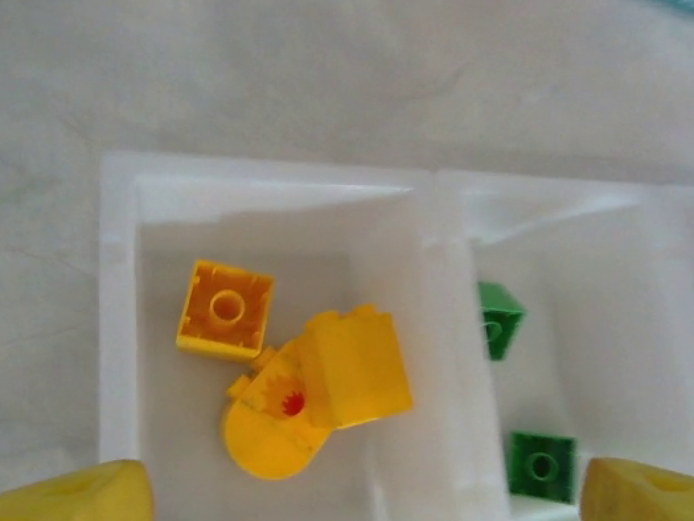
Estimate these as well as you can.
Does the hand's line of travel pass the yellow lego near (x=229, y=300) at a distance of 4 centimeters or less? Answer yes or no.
No
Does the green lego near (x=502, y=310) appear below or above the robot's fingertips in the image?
Above
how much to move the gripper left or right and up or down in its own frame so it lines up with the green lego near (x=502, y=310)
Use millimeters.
69 millimeters right / 47 millimeters down
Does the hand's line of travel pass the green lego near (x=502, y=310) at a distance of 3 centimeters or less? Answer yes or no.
No
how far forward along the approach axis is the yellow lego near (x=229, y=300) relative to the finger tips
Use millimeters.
116 millimeters
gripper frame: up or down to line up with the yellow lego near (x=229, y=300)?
Down
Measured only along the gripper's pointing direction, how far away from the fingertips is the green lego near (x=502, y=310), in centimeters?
15.8 centimeters
